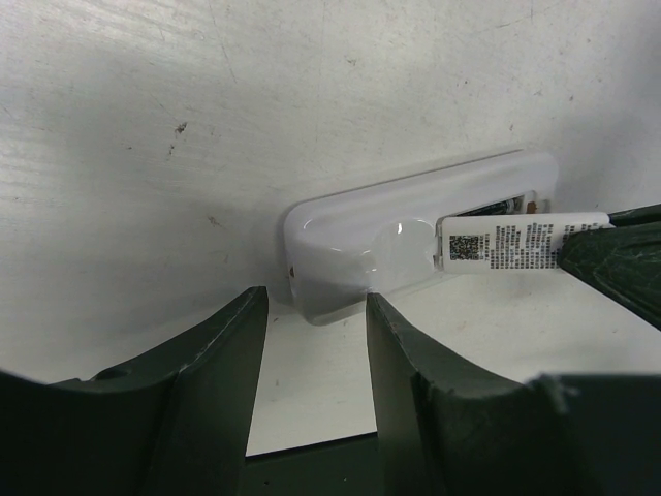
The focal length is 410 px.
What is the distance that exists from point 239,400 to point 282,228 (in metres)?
0.06

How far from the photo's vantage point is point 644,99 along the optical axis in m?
0.22

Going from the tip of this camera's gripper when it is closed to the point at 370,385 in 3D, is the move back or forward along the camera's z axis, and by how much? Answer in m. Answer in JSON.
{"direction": "forward", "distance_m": 0.059}

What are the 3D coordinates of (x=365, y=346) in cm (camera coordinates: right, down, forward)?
(1.8, 4.5, 19.6)

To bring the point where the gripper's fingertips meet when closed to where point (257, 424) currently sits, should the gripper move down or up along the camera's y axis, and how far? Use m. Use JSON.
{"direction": "down", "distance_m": 0.062}

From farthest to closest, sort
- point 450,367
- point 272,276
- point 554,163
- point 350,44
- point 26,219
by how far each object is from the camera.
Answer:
point 554,163 > point 272,276 > point 350,44 > point 26,219 > point 450,367

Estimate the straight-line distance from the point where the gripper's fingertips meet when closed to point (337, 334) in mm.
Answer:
41

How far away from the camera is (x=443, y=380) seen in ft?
0.23

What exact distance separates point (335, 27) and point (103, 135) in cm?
7.9

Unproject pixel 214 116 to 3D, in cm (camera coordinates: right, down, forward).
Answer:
(-3.5, -4.2, 12.5)

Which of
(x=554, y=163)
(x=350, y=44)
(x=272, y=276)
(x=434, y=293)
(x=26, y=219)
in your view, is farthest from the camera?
(x=434, y=293)

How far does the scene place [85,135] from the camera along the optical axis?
0.11 metres

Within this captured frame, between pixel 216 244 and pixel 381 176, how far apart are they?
69 mm

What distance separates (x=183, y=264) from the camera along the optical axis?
0.14 meters

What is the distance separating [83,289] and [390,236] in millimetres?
104

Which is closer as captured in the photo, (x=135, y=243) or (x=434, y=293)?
(x=135, y=243)

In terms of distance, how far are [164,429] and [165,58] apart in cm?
9.9

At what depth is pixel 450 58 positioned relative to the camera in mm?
155

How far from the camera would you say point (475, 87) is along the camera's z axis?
6.53 inches

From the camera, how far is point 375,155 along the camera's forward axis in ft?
0.51

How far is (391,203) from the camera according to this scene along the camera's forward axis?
5.84 inches

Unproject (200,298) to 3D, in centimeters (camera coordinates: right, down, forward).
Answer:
(-4.6, 1.6, 14.6)

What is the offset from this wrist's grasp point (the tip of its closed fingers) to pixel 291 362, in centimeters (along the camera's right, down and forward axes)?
(-1.1, 3.1, 2.9)

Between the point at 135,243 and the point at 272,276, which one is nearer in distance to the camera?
the point at 135,243

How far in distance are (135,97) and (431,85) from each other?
105 mm

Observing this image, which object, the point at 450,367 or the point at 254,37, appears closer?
the point at 450,367

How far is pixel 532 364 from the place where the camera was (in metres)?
0.28
